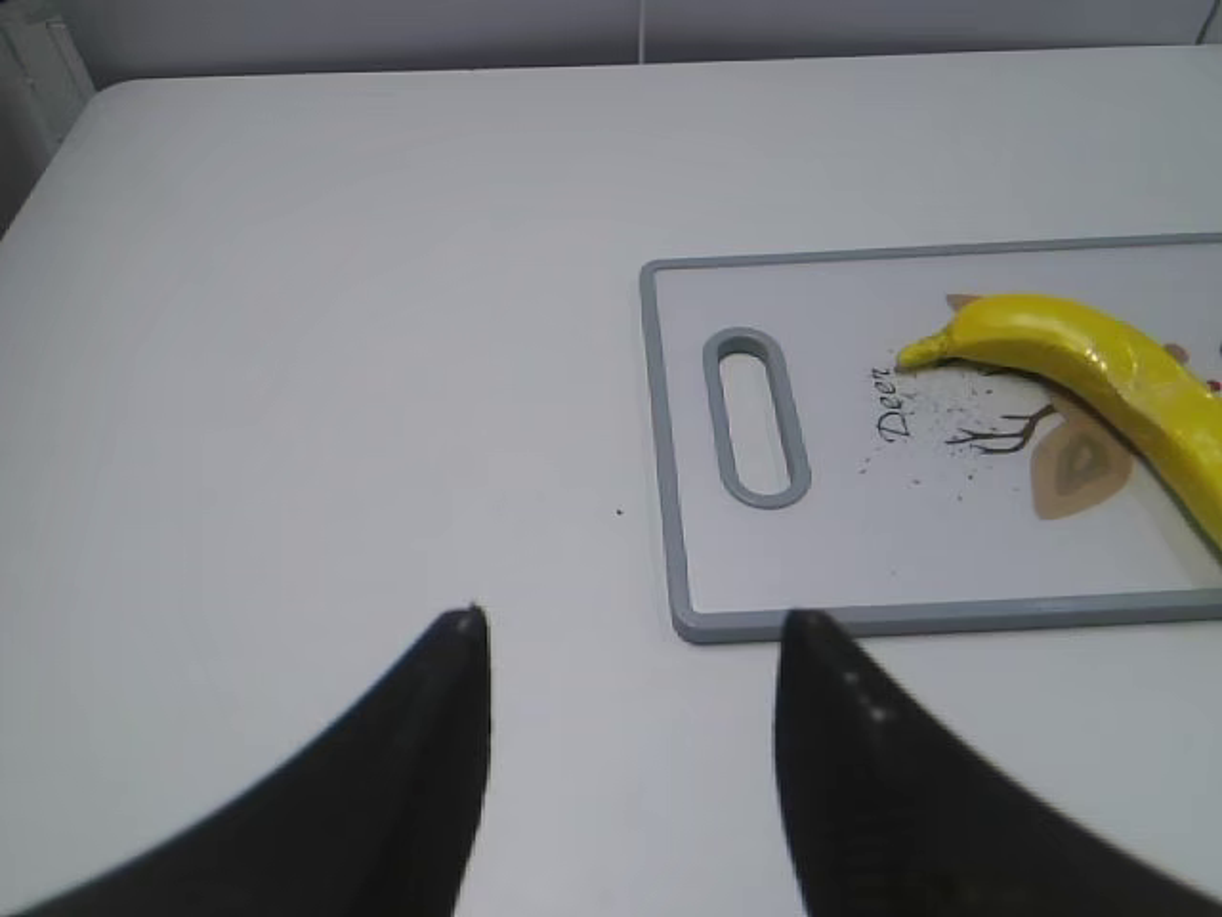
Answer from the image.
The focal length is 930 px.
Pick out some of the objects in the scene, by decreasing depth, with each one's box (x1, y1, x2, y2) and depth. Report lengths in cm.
- yellow banana: [897, 294, 1222, 548]; 42.0 cm
- gray cutting board: [642, 237, 1222, 642]; 41.1 cm

